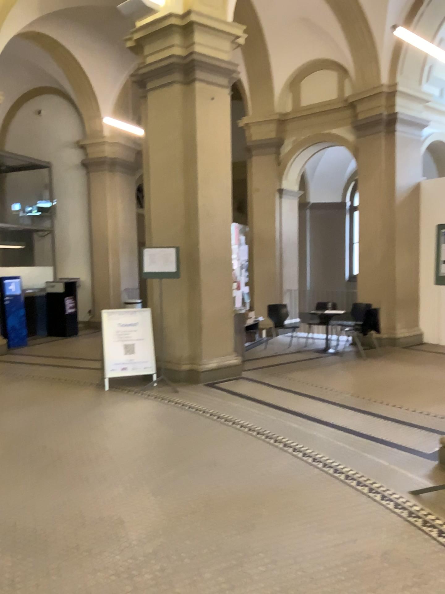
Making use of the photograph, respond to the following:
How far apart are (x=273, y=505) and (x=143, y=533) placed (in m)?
0.84

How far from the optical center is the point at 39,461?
3959mm

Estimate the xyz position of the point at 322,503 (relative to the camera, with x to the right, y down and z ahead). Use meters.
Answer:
(0.64, 1.35, 3.21)

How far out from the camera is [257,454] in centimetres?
405

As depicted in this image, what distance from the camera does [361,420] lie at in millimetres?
4859

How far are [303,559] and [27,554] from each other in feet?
4.92

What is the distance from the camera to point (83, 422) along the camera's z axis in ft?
16.0

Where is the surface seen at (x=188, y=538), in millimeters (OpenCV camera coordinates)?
(-205, 1391, 2846)

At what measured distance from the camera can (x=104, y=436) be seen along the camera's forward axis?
4500 mm

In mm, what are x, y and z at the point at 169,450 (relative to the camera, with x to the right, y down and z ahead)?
(-453, 1294, 4152)

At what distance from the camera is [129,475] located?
3670 mm

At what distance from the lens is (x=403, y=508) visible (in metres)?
3.14

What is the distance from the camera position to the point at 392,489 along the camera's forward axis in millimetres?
3389

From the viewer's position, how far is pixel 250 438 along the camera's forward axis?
442 cm
